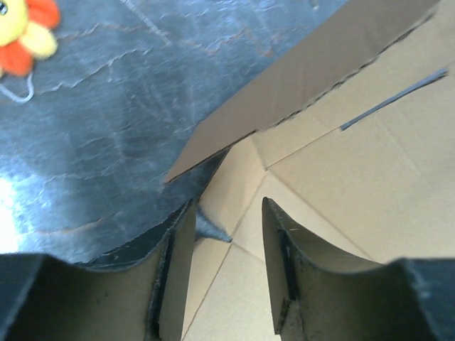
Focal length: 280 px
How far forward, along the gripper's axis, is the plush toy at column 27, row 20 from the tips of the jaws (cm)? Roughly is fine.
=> around 5 cm
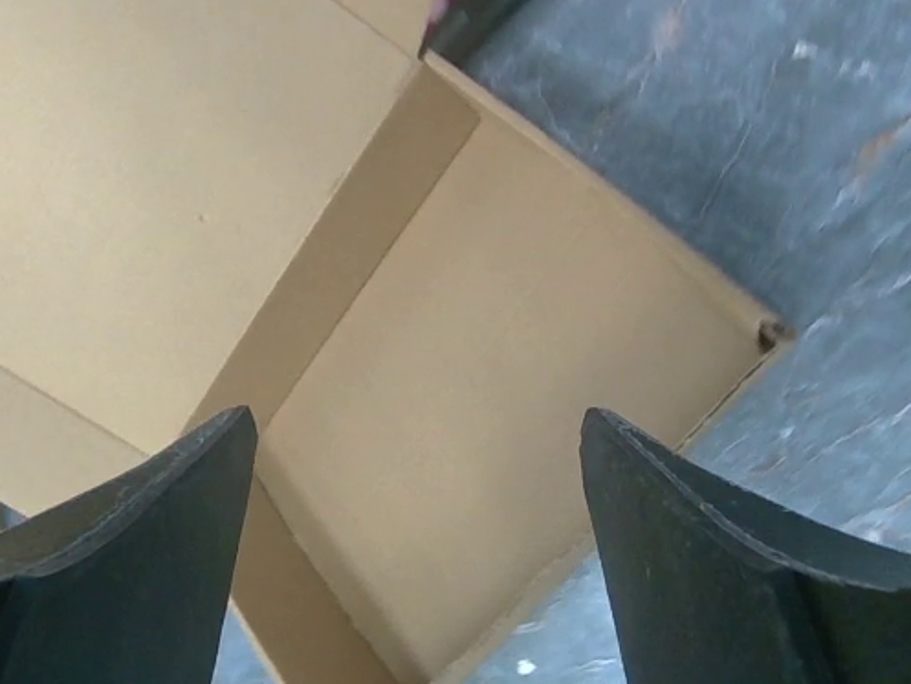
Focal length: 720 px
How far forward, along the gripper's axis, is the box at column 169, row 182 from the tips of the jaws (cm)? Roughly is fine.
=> around 19 cm
